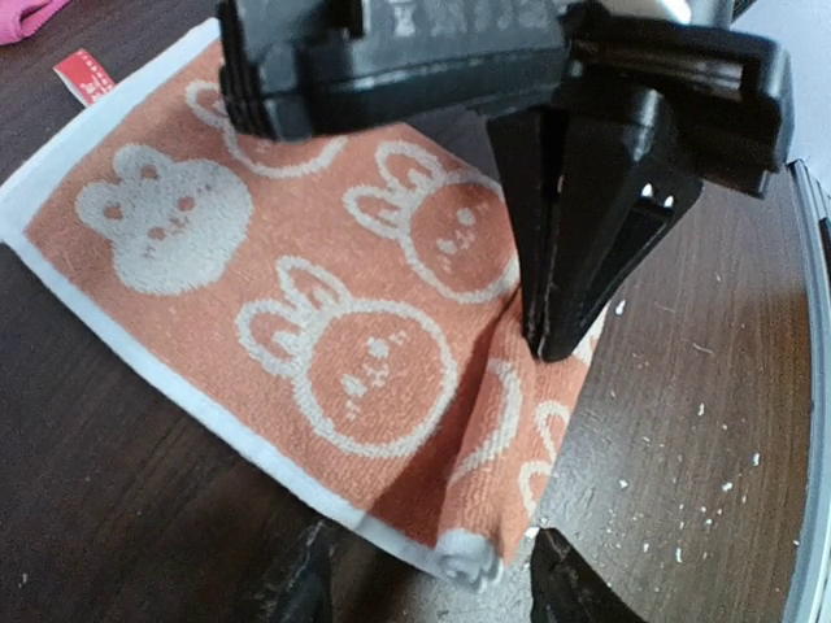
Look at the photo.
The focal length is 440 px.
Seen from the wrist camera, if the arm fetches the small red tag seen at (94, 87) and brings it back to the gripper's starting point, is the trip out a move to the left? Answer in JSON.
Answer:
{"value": "yes"}
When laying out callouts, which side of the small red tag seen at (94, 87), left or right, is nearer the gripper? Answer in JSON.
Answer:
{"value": "right"}
